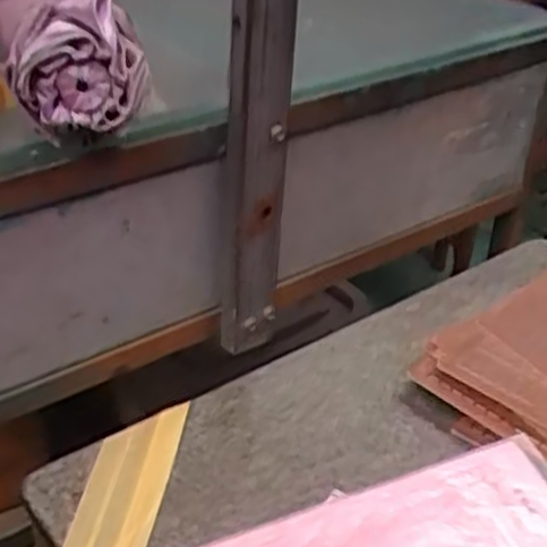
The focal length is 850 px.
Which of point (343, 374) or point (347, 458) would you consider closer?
point (347, 458)

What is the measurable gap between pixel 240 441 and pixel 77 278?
0.18 metres

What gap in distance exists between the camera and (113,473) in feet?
2.04

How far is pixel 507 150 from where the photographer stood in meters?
0.83

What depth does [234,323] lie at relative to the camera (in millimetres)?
652

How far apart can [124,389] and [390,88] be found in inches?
20.44

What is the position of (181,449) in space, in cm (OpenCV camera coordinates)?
(-6.9, 13.3, 64.1)

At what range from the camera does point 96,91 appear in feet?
1.57

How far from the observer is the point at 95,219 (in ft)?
1.83

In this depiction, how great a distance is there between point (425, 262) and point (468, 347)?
100.5cm

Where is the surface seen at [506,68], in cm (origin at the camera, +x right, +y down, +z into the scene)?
(21.3, -18.7, 77.5)

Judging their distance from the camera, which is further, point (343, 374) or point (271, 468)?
point (343, 374)

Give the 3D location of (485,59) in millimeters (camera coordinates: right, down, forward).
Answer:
(190, -192, 762)

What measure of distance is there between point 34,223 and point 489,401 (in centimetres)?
36.2

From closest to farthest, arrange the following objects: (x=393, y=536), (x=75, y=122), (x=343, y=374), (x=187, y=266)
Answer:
(x=75, y=122) → (x=393, y=536) → (x=187, y=266) → (x=343, y=374)

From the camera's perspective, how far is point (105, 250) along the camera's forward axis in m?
0.58

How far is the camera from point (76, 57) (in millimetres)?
466

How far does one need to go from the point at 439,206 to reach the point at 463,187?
0.104 ft

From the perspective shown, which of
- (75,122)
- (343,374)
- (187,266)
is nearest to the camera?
(75,122)

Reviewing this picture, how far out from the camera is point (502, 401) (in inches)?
25.48

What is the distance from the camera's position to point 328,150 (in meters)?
0.67

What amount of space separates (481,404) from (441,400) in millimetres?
33
